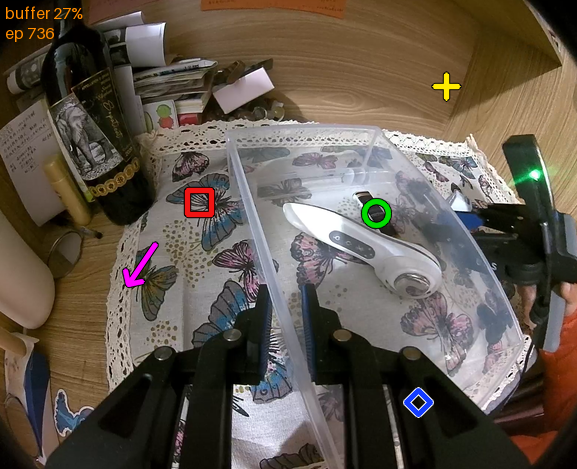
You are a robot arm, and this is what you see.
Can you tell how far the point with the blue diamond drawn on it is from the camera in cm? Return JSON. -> {"estimate_cm": 4}
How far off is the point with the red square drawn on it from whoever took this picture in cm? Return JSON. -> {"estimate_cm": 22}
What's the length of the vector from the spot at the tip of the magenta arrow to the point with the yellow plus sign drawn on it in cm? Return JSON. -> {"estimate_cm": 62}
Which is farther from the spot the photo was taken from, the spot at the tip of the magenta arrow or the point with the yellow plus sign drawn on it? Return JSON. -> {"estimate": "point with the yellow plus sign drawn on it"}
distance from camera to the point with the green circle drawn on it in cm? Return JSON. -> {"estimate_cm": 22}
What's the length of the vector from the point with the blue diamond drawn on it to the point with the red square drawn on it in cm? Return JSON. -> {"estimate_cm": 23}
